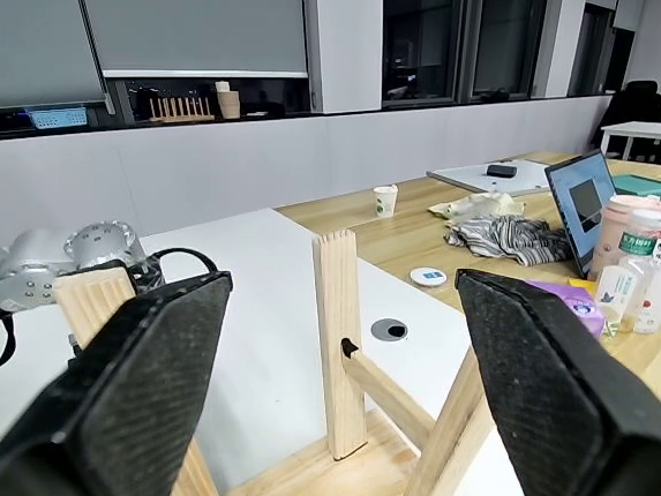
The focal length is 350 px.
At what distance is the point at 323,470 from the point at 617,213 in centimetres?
58.1

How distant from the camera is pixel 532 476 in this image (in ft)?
0.201

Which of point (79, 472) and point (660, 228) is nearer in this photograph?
point (79, 472)

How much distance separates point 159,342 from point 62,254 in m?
0.338

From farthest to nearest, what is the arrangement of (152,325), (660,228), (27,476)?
(660,228) → (152,325) → (27,476)

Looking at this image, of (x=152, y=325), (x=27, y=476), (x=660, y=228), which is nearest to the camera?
(x=27, y=476)

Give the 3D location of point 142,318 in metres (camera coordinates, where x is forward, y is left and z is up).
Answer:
(0.063, 0.034, -0.013)

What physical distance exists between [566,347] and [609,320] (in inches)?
22.84

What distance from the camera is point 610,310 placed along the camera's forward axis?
1.622 feet

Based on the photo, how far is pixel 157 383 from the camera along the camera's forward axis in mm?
62

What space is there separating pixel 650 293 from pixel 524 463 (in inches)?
23.89

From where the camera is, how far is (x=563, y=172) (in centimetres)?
68.7

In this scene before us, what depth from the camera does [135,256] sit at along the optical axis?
0.325 m

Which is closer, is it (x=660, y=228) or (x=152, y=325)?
(x=152, y=325)

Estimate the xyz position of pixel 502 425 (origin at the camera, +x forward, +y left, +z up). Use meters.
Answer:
(0.072, -0.037, -0.038)

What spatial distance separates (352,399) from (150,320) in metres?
0.278

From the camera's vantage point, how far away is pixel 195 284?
0.083 metres

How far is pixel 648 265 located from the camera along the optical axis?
486mm

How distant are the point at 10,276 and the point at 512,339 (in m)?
0.402

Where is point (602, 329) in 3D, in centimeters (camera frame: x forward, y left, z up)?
(48.3, -38.6, -11.6)

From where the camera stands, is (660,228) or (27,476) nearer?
(27,476)

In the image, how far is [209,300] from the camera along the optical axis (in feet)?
0.282

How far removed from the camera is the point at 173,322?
0.068 meters
